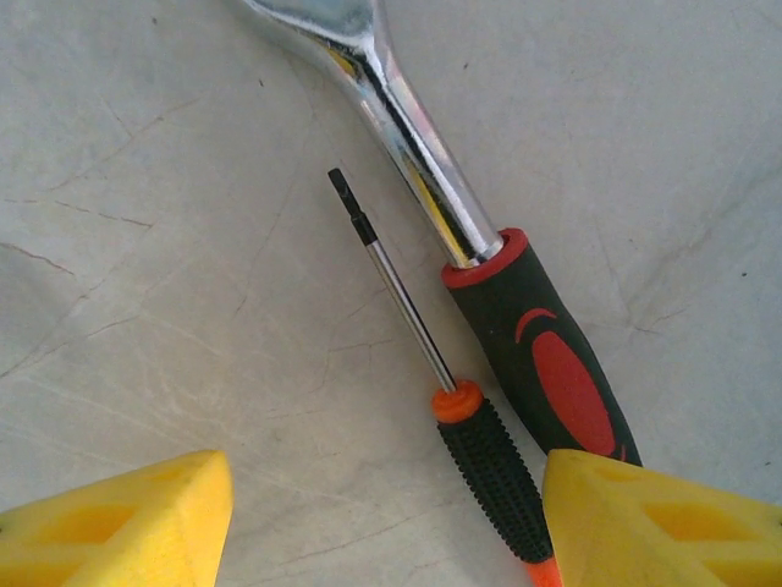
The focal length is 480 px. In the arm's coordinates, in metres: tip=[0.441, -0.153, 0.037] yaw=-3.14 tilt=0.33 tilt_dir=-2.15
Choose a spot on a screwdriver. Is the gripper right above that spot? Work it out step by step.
Screwdriver: at (455, 401)
Spot straight below the gripper: (375, 442)
Gap right in the picture ≈ 0.015 m
Gap up in the picture ≈ 0.013 m
Picture right, in the arm's axes = (cos(yaw), sin(yaw)) = (cos(-3.14), sin(-3.14)) = (-1.000, -0.002)
Picture up, in the arm's axes = (-sin(yaw), cos(yaw)) = (0.002, -1.000)
Move = gap right · picture right + gap up · picture up = 0.015 · (-1.000, -0.002) + 0.013 · (0.002, -1.000) = (-0.015, -0.013) m
New position = tip + move = (0.441, -0.153) + (-0.015, -0.013) = (0.426, -0.166) m
Distance to move = √((-0.015)² + (-0.013)²) = 0.01985 m
Lined up (within 0.02 m)? 0.01985 < 0.02, so yes
